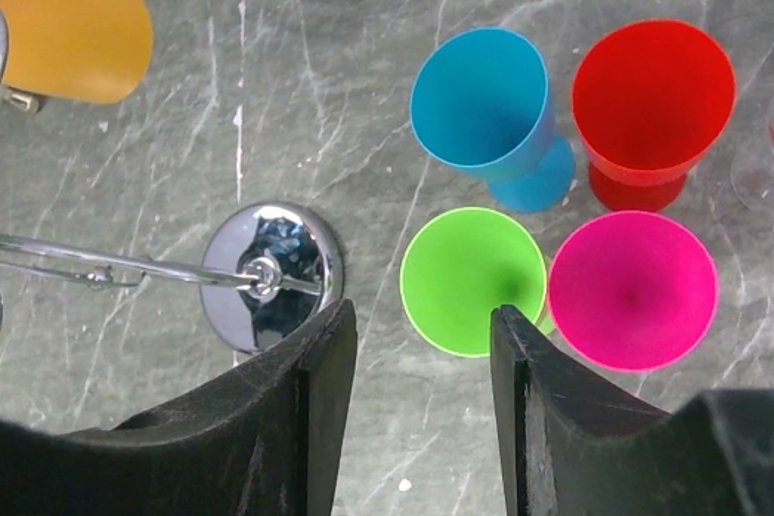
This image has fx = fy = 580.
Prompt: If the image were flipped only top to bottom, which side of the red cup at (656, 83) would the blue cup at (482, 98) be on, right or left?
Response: left

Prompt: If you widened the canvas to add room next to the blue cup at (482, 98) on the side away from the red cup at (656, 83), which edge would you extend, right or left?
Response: left

